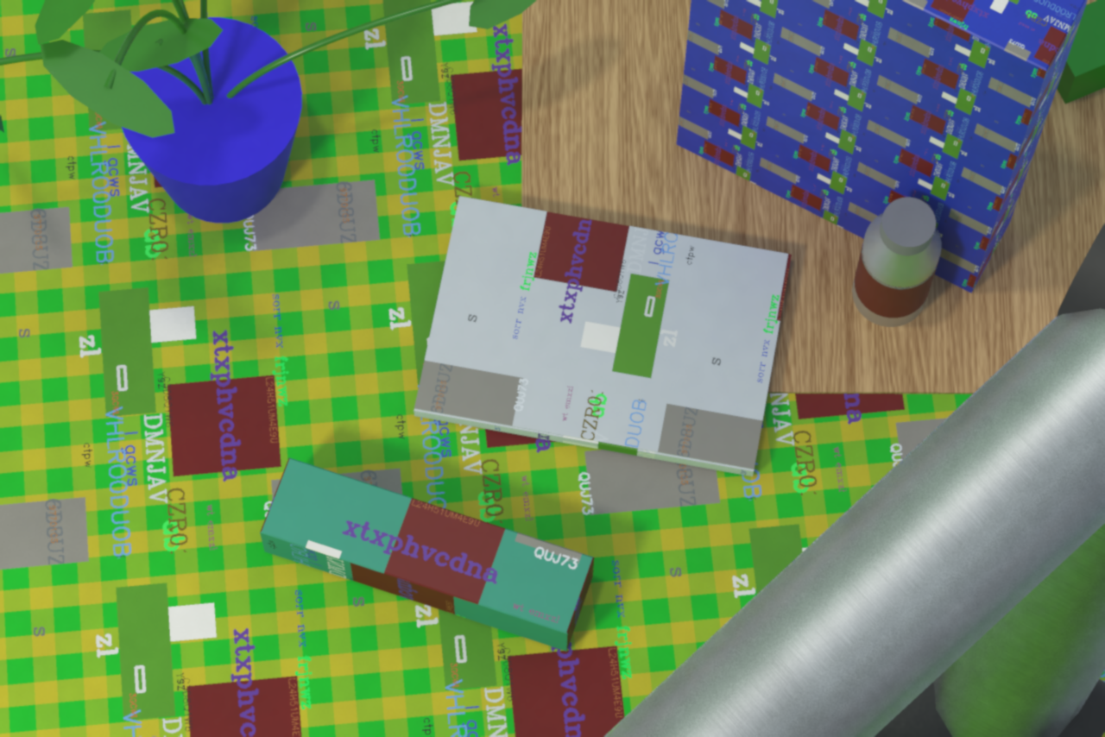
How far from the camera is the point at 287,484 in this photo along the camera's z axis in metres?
1.922

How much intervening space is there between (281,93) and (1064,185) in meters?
0.468

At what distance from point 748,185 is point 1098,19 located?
0.229m

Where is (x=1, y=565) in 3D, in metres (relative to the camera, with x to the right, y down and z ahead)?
(-0.314, 0.112, 1.944)

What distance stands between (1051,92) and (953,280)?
8.26 inches

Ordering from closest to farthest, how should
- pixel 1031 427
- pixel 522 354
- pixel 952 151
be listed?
pixel 1031 427
pixel 952 151
pixel 522 354

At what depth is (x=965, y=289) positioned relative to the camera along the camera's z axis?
200.1cm

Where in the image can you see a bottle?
(897, 263)

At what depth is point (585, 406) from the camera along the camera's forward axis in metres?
1.966

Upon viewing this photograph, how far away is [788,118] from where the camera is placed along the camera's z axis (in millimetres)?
1920

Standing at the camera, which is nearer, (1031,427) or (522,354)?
(1031,427)

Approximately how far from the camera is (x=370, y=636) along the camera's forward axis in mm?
1931

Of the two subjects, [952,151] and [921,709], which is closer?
[921,709]

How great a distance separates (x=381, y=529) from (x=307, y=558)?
1.92 inches

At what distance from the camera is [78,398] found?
1979mm

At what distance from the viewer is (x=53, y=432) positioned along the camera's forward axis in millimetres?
1971

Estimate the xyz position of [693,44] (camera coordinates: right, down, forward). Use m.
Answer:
(0.078, -0.180, 1.898)

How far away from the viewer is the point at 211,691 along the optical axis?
192.0 centimetres
